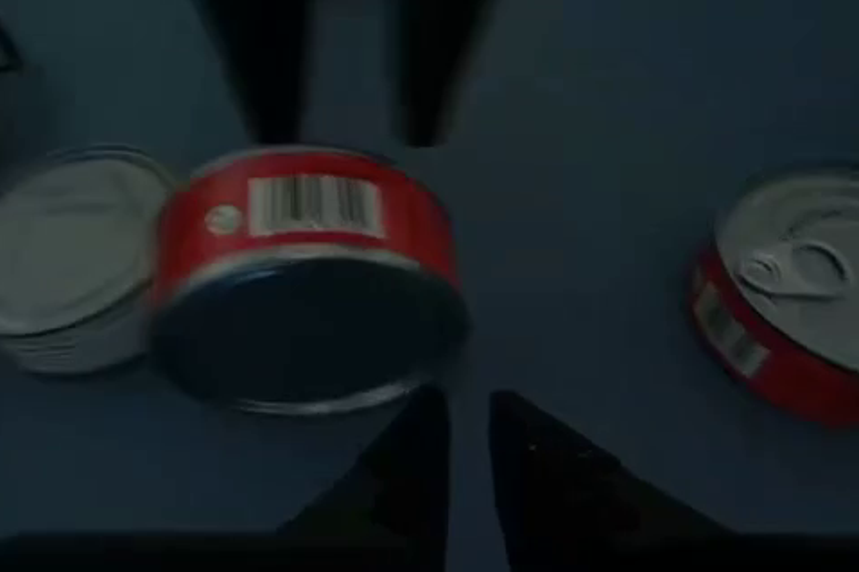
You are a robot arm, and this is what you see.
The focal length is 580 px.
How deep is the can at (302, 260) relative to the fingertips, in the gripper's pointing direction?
around 2.0 cm
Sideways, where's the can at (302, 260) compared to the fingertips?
left by 3.5 cm
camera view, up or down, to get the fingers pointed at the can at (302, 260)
up
